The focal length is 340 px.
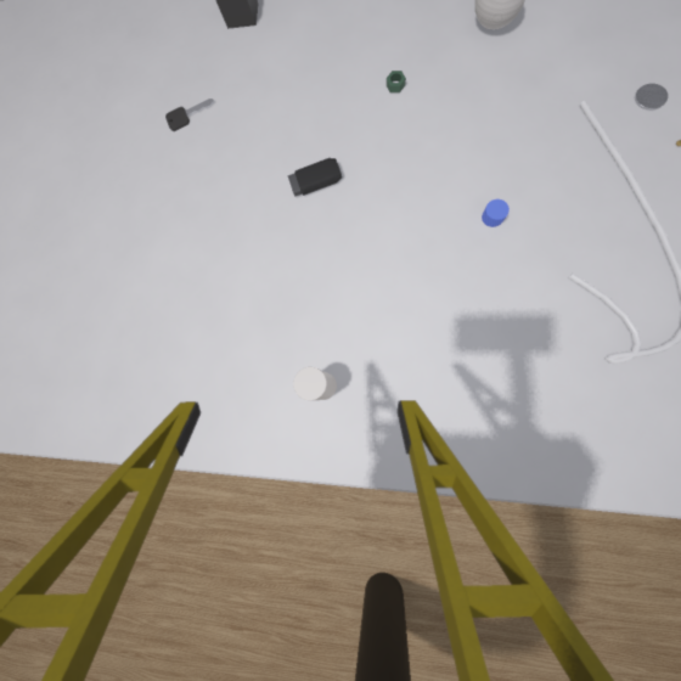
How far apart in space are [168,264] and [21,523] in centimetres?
111.1

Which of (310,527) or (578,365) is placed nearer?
(578,365)

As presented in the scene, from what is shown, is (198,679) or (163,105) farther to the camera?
(198,679)

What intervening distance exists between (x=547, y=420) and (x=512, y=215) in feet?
0.56

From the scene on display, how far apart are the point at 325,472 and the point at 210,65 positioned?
1.394 ft

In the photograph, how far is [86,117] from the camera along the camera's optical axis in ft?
1.22

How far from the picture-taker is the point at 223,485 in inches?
35.00

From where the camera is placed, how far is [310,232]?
1.026ft

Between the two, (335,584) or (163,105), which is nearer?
(163,105)

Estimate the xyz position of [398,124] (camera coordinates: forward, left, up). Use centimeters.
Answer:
(32.0, -5.4, 20.2)

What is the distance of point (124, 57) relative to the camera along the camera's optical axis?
0.38m

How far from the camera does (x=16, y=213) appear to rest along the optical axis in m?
0.36

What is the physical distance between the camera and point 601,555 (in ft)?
2.48

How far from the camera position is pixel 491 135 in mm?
305

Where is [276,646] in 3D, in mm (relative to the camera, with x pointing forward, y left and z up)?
(809, 151, -725)

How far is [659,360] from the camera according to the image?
10.12 inches

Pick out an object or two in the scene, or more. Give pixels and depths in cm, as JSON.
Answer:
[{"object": "nut", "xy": [393, 78], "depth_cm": 32.4}, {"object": "plug", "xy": [315, 176], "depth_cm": 30.9}, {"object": "coin", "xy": [651, 96], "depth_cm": 29.0}, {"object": "key", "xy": [183, 114], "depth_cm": 35.0}, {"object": "cap", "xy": [495, 213], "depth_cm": 28.0}]

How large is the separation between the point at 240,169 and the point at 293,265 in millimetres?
117
